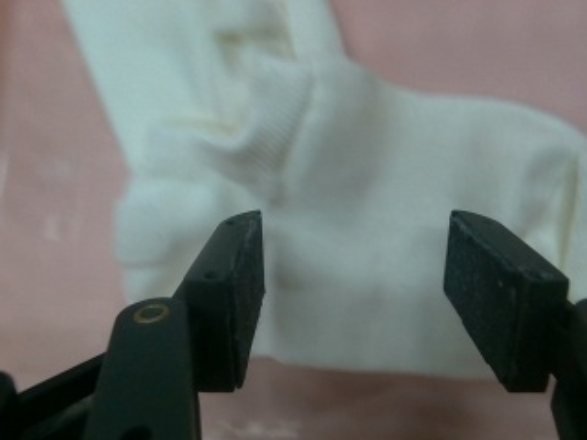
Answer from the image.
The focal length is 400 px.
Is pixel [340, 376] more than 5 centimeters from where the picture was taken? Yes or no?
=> Yes
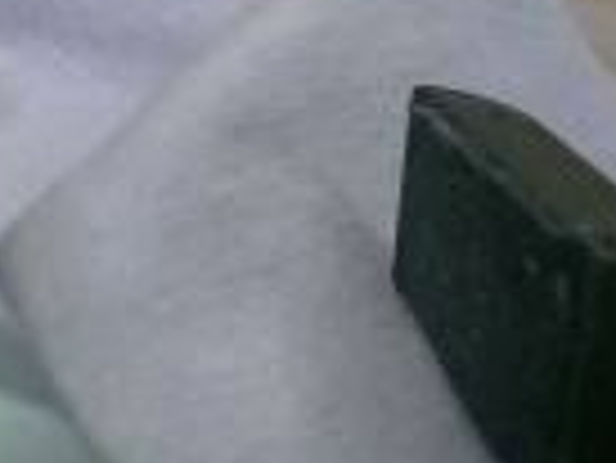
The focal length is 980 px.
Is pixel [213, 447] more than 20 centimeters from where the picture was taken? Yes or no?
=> No
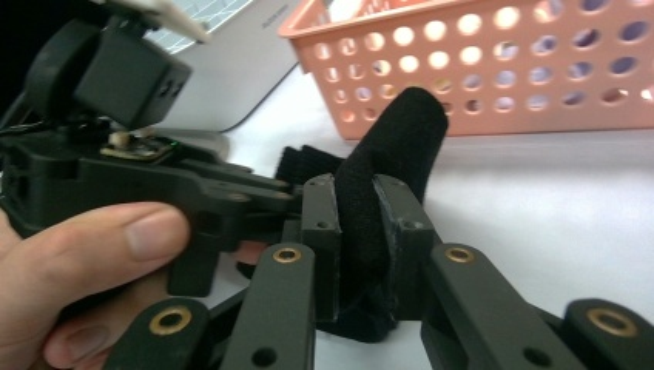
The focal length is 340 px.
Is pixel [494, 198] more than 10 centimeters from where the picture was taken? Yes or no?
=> Yes
